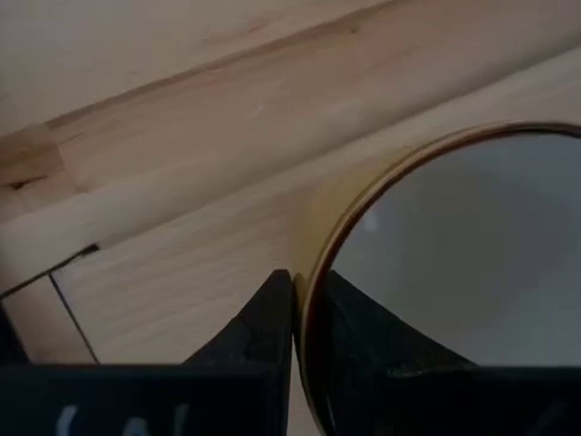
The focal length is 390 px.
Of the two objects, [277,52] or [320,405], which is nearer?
[320,405]

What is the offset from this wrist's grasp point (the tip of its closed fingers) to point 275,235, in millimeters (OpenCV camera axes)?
(-12, -11, 94)

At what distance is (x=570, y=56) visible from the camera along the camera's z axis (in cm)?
20.6

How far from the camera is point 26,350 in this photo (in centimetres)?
24.1

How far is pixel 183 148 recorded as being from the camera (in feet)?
0.77

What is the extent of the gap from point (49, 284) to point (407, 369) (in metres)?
0.25

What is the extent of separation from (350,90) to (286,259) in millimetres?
111

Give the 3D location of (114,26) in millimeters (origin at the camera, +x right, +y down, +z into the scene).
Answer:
(-101, -110, 218)

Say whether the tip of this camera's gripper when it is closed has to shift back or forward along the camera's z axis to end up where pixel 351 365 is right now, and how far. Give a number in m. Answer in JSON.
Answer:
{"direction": "back", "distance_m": 0.038}

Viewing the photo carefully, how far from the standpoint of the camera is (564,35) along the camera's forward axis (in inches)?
9.73

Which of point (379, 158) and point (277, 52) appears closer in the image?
point (379, 158)

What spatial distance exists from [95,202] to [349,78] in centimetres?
17.1

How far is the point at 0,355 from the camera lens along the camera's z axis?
218mm

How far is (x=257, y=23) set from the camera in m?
0.23

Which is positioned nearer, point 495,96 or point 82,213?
point 495,96

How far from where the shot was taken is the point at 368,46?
236mm

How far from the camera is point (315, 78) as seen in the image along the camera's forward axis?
235mm

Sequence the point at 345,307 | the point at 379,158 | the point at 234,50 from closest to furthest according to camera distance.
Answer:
the point at 345,307
the point at 379,158
the point at 234,50

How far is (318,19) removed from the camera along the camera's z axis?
0.23 m

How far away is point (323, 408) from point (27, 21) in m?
0.25

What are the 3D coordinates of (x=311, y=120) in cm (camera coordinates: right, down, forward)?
(1.2, -5.9, 23.9)

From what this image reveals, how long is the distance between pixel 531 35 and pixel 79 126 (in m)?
0.28

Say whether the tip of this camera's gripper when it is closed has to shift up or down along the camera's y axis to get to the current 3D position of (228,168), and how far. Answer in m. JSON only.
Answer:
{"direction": "up", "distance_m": 0.050}

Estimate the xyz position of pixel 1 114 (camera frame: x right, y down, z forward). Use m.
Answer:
(-0.168, -0.060, 0.219)

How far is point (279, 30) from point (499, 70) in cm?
13.7

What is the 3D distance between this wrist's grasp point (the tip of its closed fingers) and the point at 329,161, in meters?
0.10

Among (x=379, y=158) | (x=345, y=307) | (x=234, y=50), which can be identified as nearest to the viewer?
(x=345, y=307)
